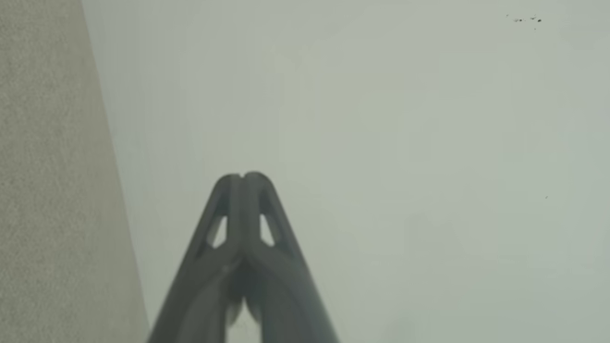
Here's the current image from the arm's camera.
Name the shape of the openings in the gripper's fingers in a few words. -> Roughly triangular
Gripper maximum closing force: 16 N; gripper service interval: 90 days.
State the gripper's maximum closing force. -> 16 N
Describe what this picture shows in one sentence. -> A dark grey two-fingered gripper with its tips together is in front of a plain, pale surface with a few dark specks, beside a speckled beige-grey area on the left.
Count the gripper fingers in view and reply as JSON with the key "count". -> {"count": 2}
Please tell me the depth of point (576, 258) as seen from the camera. Report lengths in m. No need to be exact. Just the number. -> 0.88
Is the point at (465, 113) at a shallower depth than point (500, 302)? -> Yep.
